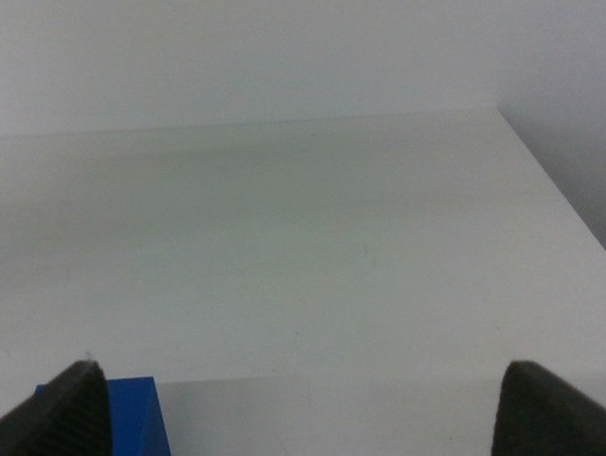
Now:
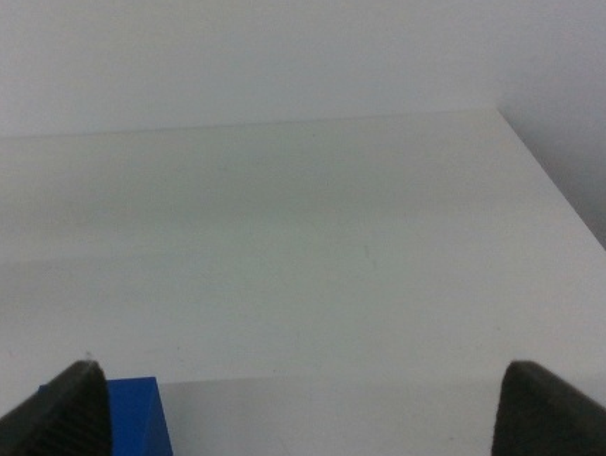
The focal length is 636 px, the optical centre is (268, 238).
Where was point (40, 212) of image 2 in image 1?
[38, 211]
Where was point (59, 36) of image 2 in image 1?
[58, 34]
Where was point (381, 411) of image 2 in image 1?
[380, 411]
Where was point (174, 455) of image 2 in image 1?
[172, 455]
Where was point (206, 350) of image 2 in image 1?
[205, 350]
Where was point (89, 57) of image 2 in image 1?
[88, 55]
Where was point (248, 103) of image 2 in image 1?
[247, 102]
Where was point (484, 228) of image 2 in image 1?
[483, 227]
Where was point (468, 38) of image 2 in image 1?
[468, 37]
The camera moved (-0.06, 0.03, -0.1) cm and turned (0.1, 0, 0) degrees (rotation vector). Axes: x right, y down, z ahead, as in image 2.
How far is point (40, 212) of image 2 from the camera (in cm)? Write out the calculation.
Match in image 1: (38, 211)
Lens distortion: small
Without the rotation = (38, 211) rotated by (-0.1, 0, 0) degrees = (38, 212)
Shift in x = 38 - 40 = -2 px, too small to triangulate
Depth ≈ 50.7 cm
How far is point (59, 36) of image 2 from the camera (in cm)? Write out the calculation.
Match in image 1: (58, 34)
Lens distortion: small
Without the rotation = (58, 34) rotated by (-0.1, 0, 0) degrees = (58, 35)
Shift in x = 58 - 59 = -1 px, too small to triangulate
Depth ≈ 57.8 cm
